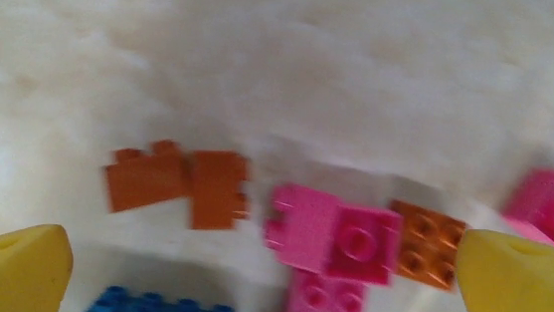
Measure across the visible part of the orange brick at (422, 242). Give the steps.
Physical span ≈ 3.1 cm
Opposite edges: (411, 279), (432, 210)
Apparent span = √((432 - 411)² + (279 - 210)²) = 72 px
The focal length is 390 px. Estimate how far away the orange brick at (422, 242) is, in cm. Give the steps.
Distance = focal length · physical span / apparent span = 390 · 3.1 / 72 = 16.8 cm
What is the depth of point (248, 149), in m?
0.191
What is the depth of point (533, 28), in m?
0.211
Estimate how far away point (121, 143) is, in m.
0.187
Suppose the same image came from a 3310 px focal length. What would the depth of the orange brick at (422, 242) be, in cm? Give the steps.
Distance = focal length · physical span / apparent span = 3310 · 3.1 / 72 = 142.5 cm
